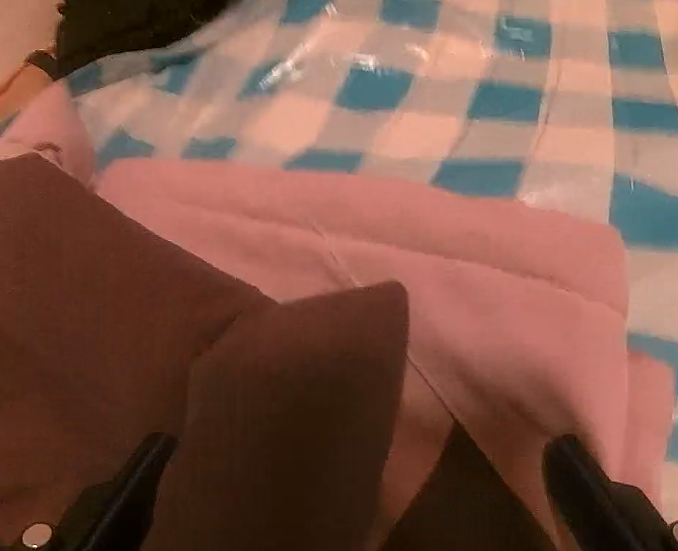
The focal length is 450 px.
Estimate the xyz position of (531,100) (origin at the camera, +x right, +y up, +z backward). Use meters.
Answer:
(0.144, 0.138, -0.300)

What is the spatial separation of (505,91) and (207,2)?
1.418 ft

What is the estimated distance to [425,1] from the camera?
1.251 ft

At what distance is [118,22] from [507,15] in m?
0.47

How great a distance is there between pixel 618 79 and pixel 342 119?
23.2cm

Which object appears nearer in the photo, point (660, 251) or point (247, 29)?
point (660, 251)

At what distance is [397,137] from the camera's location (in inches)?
12.37

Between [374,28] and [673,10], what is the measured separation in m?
0.30

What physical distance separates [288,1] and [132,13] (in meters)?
0.23

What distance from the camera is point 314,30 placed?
391 millimetres

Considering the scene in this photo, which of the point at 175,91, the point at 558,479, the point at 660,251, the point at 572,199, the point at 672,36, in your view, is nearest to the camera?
the point at 558,479

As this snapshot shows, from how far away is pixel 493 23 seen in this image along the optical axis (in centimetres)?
36.3

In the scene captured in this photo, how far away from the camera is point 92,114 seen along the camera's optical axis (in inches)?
14.75

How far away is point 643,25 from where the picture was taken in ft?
0.98

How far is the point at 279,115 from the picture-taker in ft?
1.17

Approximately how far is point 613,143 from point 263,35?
34.2cm

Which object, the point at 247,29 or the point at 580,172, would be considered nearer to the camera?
the point at 580,172

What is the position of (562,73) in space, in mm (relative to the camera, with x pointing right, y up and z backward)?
(181, 174, -310)

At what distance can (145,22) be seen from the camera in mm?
475

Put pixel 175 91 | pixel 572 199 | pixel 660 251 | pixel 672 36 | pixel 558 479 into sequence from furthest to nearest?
pixel 175 91
pixel 672 36
pixel 572 199
pixel 660 251
pixel 558 479

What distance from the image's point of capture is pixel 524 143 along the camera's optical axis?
27.2 cm

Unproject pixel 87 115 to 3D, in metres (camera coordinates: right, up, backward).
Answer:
(-0.250, 0.164, -0.371)

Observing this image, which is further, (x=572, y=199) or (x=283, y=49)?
(x=283, y=49)
